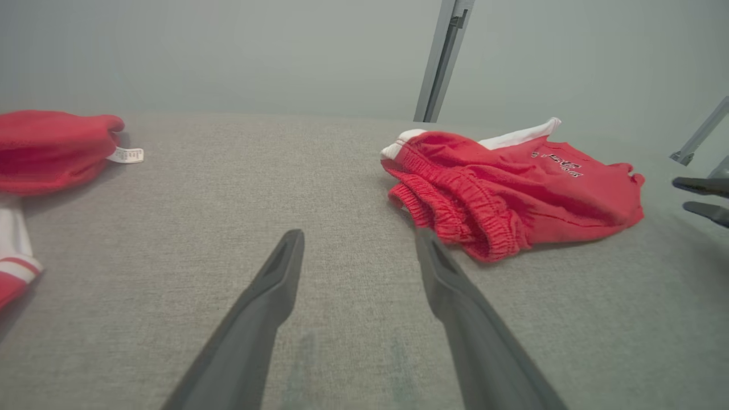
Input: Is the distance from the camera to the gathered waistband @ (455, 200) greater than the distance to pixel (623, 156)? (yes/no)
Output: no
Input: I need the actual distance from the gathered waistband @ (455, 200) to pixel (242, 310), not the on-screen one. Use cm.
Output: They're about 16.4 cm apart.
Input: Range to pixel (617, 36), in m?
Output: Approximately 0.642 m.
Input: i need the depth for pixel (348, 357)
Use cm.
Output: 14.2 cm from the camera.
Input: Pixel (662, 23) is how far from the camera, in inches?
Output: 24.7 in.
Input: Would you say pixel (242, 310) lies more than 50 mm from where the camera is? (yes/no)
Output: yes
